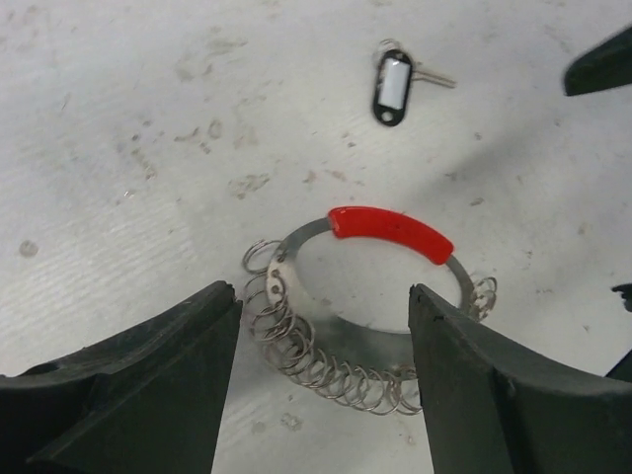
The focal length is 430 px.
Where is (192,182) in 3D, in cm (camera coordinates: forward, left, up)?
(21.5, 6.1, 2.7)

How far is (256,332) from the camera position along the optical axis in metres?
0.22

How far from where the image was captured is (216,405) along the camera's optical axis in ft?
0.40

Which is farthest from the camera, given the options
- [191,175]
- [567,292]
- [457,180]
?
[567,292]

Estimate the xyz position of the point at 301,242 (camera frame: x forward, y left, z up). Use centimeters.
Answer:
(23.0, 0.7, -0.3)

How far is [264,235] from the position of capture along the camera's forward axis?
22.4cm

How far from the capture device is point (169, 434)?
91 mm

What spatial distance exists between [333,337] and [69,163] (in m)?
0.15

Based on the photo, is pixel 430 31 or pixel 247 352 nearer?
pixel 247 352

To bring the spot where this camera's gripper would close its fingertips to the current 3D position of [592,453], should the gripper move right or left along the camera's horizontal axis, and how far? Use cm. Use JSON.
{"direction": "right", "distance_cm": 2.8}

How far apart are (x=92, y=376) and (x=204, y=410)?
0.05 meters

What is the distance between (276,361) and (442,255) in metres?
0.12

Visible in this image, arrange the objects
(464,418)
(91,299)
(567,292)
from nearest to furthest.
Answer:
1. (464,418)
2. (91,299)
3. (567,292)

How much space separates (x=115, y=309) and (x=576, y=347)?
290mm

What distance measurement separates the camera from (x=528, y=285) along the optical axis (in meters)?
0.28

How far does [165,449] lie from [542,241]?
0.28 metres

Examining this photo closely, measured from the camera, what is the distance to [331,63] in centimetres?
25.0

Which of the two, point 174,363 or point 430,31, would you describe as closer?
point 174,363

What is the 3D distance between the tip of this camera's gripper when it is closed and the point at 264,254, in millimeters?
79

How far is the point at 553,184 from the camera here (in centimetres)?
29.8

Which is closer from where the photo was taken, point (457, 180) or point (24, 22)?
point (24, 22)

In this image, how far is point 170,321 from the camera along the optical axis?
0.10 meters

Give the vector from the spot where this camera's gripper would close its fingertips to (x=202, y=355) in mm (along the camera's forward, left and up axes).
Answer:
(-39, 31, -12)

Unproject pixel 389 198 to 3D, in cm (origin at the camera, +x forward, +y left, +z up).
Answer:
(25.1, -4.4, 2.2)

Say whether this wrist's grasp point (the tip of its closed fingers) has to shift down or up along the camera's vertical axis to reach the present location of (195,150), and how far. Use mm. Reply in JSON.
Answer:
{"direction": "up", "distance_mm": 62}

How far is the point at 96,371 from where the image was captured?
0.237 feet

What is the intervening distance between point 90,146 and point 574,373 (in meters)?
0.21
